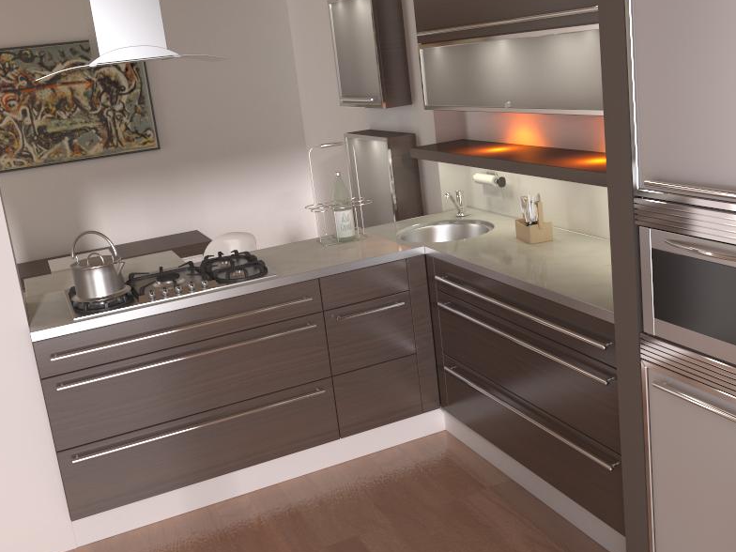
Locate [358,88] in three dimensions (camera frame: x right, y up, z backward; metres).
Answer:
(-0.05, 1.02, -4.49)

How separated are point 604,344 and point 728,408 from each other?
1.58 feet

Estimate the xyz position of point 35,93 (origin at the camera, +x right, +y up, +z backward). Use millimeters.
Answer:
(-2232, 1226, -5575)

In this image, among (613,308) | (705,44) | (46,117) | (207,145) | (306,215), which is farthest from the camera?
(306,215)

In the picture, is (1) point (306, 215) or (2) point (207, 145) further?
(1) point (306, 215)

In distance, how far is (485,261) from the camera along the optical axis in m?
3.21

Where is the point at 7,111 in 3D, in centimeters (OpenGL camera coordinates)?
(-239, 110, -553)

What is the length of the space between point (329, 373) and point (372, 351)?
205mm

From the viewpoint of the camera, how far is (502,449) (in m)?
3.30

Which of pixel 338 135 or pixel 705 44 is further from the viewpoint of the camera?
pixel 338 135

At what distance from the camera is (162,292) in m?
3.21

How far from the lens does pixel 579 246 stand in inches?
128

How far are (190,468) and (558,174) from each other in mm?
1827

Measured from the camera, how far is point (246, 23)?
6.05m

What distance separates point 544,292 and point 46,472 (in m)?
1.97

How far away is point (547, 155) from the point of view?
10.8ft

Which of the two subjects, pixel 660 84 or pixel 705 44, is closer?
pixel 705 44

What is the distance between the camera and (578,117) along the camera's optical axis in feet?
10.8

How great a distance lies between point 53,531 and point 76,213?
10.1ft

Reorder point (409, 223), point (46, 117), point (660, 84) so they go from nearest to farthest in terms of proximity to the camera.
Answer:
point (660, 84) < point (409, 223) < point (46, 117)

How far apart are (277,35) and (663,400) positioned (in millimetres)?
4659

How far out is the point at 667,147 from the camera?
2078 millimetres

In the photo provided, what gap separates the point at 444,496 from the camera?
10.9ft
